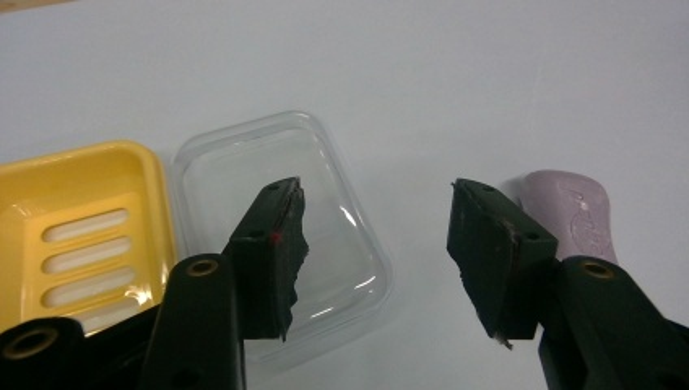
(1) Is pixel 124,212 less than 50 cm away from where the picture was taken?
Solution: yes
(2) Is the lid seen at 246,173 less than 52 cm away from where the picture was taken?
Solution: yes
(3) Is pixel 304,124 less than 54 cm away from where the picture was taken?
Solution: yes
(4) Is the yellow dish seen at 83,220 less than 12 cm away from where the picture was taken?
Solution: no
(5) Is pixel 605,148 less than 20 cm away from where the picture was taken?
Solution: no
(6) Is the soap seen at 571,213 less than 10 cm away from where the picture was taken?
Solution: no
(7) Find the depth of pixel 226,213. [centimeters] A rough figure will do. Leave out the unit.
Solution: 21
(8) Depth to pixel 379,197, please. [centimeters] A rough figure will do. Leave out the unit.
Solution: 22
